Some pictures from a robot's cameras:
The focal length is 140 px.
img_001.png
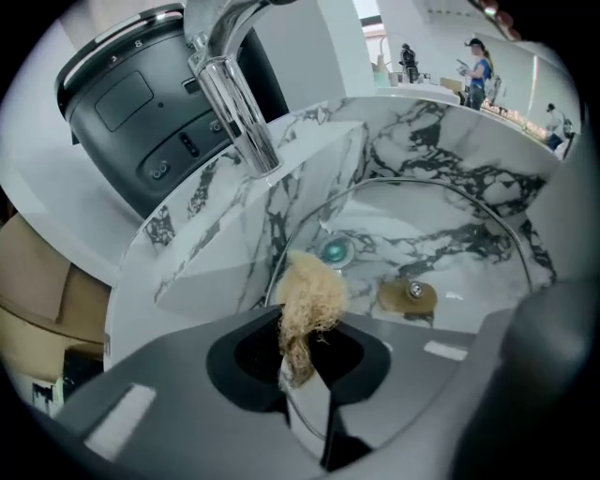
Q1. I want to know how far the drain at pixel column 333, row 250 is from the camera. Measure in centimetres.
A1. about 22.1cm

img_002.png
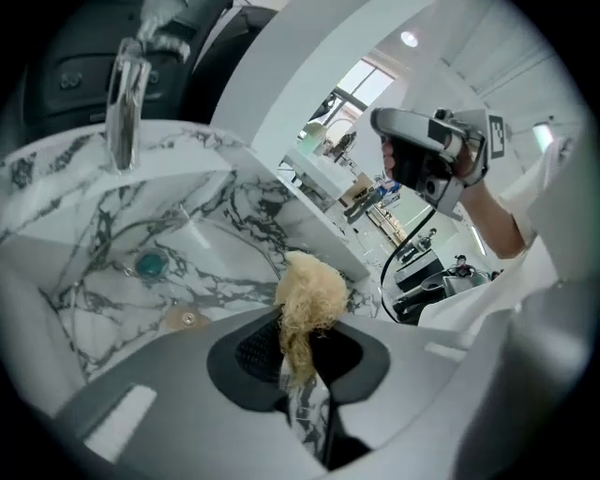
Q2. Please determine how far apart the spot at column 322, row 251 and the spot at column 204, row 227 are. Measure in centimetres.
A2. about 25.8cm

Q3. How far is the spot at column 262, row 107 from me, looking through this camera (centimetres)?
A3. about 29.8cm

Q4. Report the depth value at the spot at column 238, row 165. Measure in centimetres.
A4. about 26.0cm

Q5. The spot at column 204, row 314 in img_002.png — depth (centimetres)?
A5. about 18.7cm

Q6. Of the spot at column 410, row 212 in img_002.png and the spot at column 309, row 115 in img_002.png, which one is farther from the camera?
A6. the spot at column 410, row 212 in img_002.png

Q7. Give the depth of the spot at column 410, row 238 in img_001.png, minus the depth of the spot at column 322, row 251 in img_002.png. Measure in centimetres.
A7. -7.3cm

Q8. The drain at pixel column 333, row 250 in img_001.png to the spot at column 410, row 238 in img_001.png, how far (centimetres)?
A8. about 12.4cm

